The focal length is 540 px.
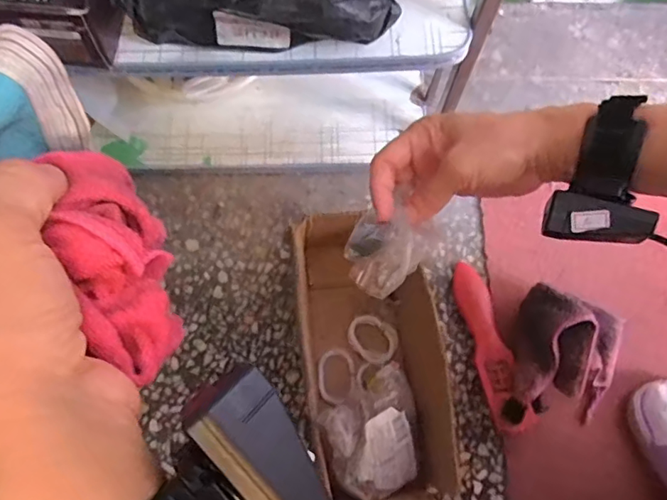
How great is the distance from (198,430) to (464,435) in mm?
474

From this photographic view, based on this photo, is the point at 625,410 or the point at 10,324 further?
the point at 625,410

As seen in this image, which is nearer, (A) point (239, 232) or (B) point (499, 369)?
(B) point (499, 369)

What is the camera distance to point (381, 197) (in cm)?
40.6

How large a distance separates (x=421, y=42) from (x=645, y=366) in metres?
0.428

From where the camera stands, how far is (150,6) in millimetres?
411

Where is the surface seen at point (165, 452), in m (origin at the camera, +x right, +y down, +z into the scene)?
(-0.174, 0.209, 0.561)

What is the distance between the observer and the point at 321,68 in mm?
450

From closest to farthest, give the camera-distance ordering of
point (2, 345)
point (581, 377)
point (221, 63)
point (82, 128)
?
point (2, 345) → point (82, 128) → point (221, 63) → point (581, 377)

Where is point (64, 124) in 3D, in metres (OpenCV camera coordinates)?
(-0.135, -0.063, 0.273)

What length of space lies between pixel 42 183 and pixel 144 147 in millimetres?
457

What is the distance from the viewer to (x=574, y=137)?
0.373 meters

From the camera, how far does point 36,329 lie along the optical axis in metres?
0.154

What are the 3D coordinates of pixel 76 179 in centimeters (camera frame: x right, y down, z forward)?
(-10.2, -2.8, 21.5)

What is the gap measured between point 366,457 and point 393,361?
0.418ft

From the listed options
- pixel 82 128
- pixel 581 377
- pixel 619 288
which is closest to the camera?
pixel 82 128

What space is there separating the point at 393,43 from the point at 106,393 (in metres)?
0.370

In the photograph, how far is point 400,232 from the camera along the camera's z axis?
399 millimetres

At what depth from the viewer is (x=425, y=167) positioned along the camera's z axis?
0.420 meters

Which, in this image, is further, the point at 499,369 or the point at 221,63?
the point at 499,369

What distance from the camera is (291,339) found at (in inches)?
23.79

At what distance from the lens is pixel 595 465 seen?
0.568m

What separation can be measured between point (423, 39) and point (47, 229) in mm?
349
